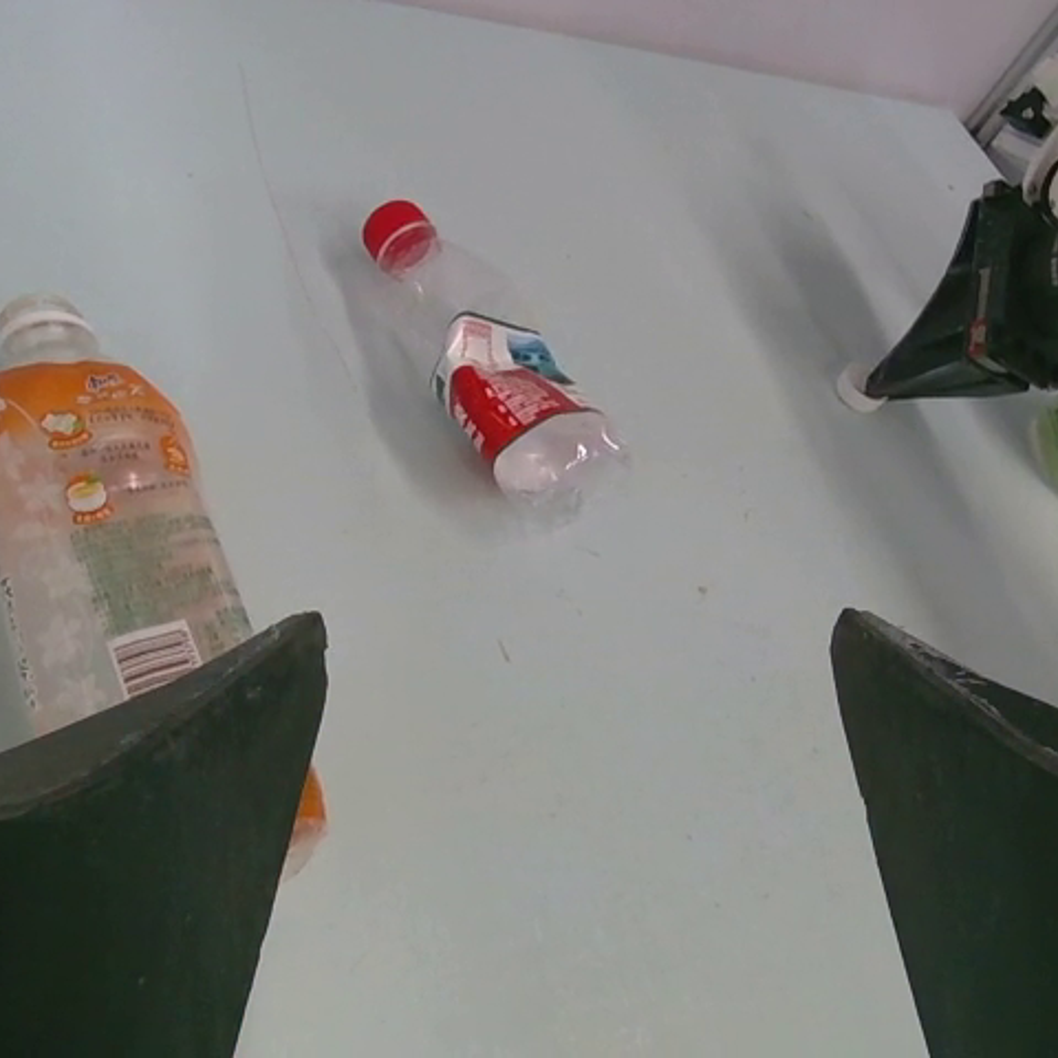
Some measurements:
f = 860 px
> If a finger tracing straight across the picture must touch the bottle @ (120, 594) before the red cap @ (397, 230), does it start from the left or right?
left
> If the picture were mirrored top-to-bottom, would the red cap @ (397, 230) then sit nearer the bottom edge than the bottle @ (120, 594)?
yes
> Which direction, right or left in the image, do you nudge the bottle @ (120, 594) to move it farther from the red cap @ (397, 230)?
left
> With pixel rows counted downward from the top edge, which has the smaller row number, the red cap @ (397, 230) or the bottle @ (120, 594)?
the red cap
